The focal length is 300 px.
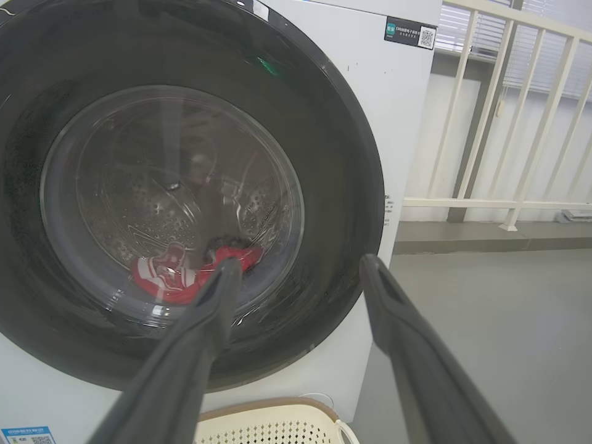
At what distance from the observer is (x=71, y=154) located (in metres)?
0.341

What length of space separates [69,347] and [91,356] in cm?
2.8

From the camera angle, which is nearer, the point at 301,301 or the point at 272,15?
the point at 272,15

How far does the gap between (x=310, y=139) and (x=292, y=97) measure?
4.7cm

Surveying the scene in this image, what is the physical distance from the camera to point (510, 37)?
1342 mm

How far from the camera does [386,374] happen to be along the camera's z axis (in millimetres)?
754

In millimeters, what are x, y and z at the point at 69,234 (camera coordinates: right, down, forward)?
(-289, 16, 379)

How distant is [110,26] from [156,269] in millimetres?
332

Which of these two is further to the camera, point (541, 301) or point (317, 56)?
point (541, 301)

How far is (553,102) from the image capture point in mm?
1463

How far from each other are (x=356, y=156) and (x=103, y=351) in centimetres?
40.2

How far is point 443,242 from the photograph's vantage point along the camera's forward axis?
1.517 meters

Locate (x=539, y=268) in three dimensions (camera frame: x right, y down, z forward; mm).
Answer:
(1190, 227, 1402)

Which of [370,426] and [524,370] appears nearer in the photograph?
[370,426]

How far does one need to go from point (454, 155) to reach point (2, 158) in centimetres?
181.4

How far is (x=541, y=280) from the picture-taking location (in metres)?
1.296

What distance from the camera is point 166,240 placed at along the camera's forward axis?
0.462 meters

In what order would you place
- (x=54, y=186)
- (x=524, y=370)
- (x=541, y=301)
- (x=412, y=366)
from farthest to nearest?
(x=541, y=301)
(x=524, y=370)
(x=54, y=186)
(x=412, y=366)

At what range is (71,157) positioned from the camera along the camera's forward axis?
0.343 metres

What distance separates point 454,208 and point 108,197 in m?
1.823

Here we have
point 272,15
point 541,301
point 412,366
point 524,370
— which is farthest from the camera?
point 541,301

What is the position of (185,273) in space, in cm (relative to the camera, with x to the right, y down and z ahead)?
(-17.8, 8.4, 48.3)

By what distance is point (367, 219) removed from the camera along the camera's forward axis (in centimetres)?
36.4
